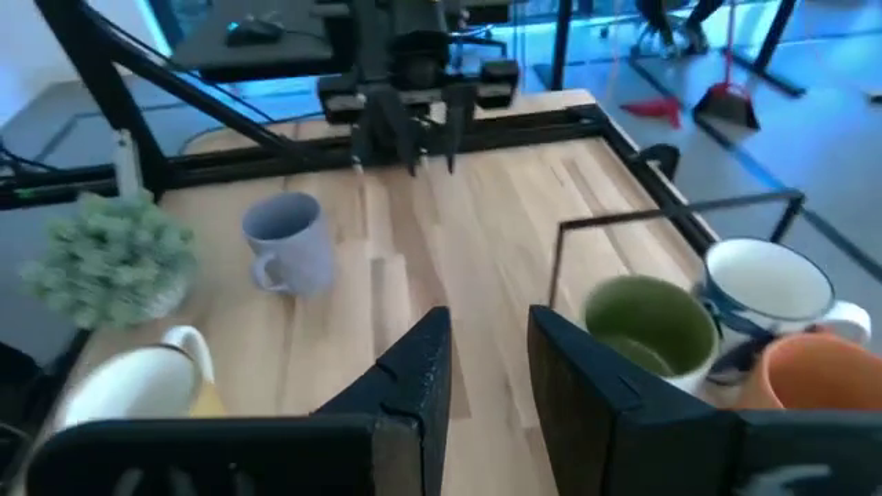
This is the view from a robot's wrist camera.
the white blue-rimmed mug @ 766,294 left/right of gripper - right
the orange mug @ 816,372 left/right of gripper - right
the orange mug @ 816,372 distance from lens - 30.7 centimeters
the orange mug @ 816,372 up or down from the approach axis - down
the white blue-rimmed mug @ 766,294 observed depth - 32.1 centimeters
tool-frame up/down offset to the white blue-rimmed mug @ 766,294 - down by 8.8 centimeters
